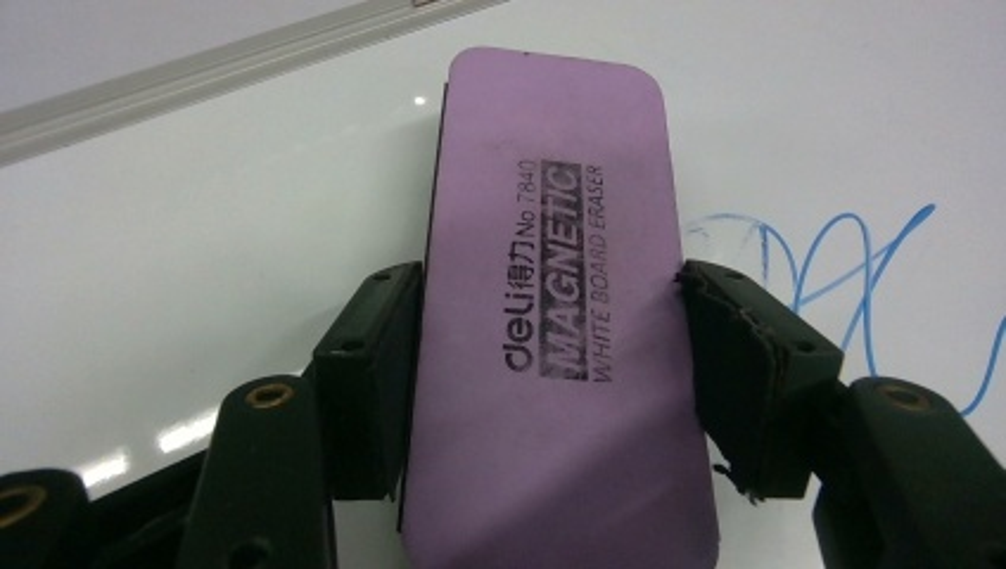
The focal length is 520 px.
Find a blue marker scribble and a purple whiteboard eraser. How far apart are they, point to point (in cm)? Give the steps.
Blue marker scribble: at (879, 257), depth ~ 13.8 cm
Purple whiteboard eraser: at (556, 480), depth ~ 7.8 cm
Offset across the image ~ 10.1 cm
Depth offset = 13.8 - 7.8 = 6.0 cm
Distance = sqrt(offset across the image**2 + depth offset**2) = sqrt(10.1**2 + 6.0**2) = 11.7 cm
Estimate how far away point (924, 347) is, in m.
0.128
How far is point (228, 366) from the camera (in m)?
0.118
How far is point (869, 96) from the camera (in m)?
0.163
